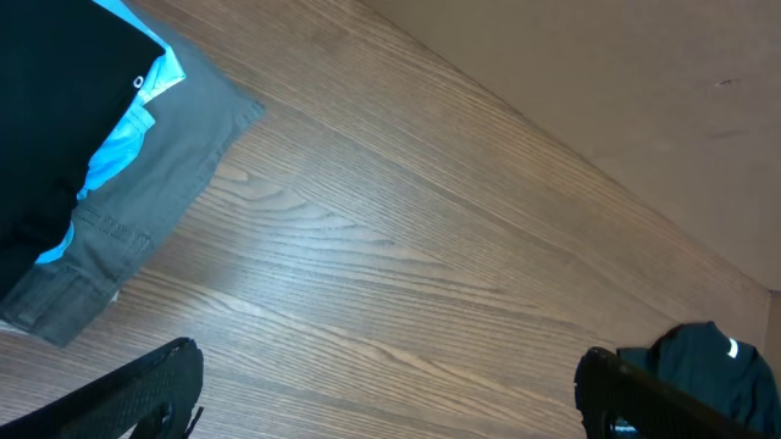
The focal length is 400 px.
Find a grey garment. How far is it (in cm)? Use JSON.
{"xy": [128, 214], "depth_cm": 31.7}
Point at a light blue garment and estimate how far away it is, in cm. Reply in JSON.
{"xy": [120, 148], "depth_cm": 31.0}
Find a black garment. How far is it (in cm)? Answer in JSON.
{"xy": [77, 55], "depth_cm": 26.7}
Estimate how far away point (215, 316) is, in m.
0.396
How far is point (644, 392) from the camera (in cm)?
7.1
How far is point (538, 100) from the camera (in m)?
0.540
